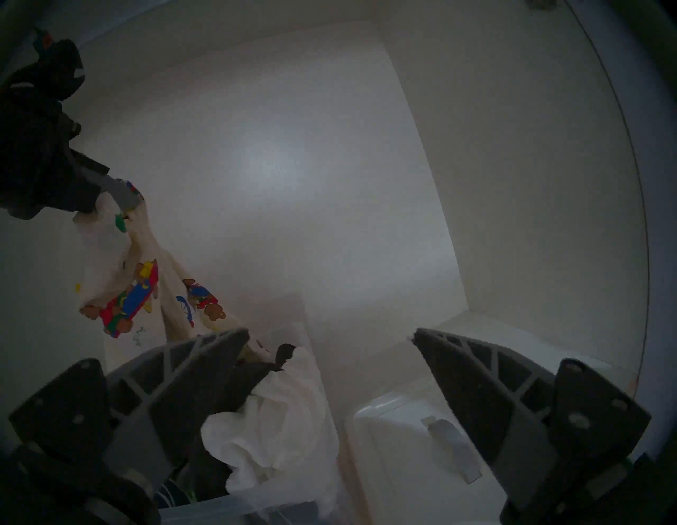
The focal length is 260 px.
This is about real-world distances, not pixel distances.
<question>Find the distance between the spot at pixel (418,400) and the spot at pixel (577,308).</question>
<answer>Around 36.8cm, point to point.</answer>
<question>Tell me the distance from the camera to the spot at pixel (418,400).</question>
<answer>Somewhere near 49.9cm.</answer>
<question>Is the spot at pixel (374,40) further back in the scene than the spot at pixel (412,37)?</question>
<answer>yes</answer>
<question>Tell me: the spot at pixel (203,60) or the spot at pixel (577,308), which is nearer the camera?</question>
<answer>The nearer one is the spot at pixel (577,308).</answer>
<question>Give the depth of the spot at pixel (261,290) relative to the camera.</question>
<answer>About 66.9cm from the camera.</answer>
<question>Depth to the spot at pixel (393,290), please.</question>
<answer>About 74.2cm from the camera.</answer>
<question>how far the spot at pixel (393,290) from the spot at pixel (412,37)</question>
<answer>About 67.2cm, straight-line.</answer>
